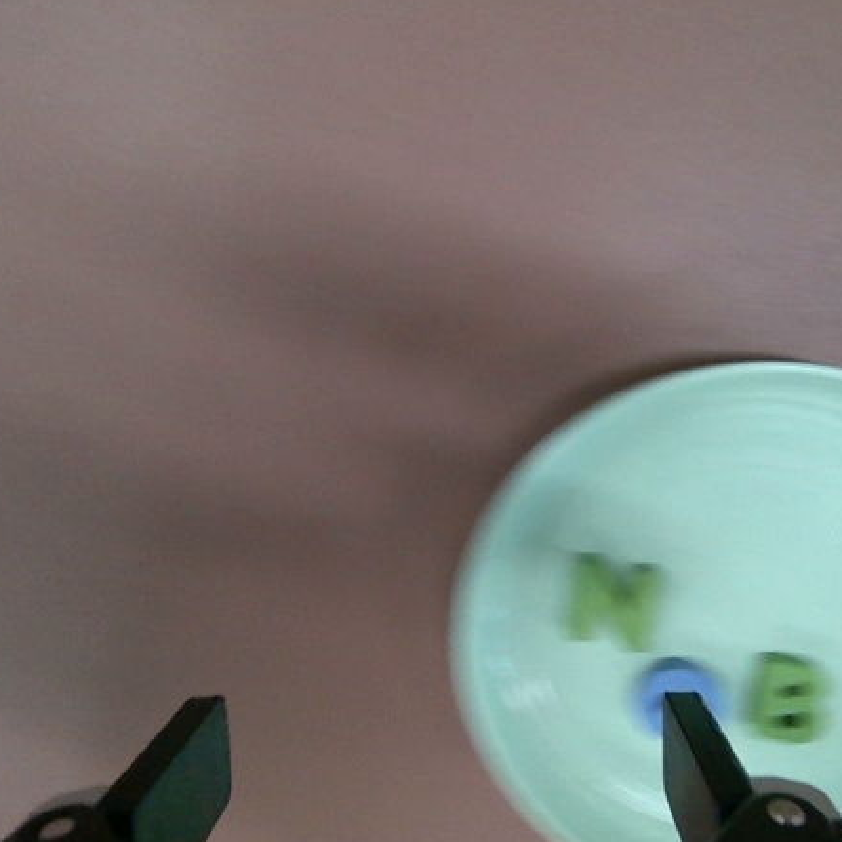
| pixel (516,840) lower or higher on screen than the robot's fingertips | lower |
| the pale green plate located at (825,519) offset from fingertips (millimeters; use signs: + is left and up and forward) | [-123, 23, 85] |
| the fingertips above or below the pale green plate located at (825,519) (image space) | below |
